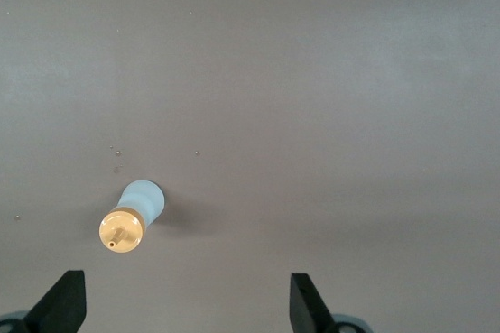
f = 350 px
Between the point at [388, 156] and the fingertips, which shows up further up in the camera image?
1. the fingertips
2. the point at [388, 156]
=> 2
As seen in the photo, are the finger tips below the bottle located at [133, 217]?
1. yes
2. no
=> 1
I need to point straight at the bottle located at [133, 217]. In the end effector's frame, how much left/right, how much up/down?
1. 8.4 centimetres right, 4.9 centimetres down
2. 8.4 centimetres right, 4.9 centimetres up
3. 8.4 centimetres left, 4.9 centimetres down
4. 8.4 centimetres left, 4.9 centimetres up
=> 3
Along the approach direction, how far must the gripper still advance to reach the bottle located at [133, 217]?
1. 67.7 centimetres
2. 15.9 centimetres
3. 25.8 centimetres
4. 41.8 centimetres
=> 3
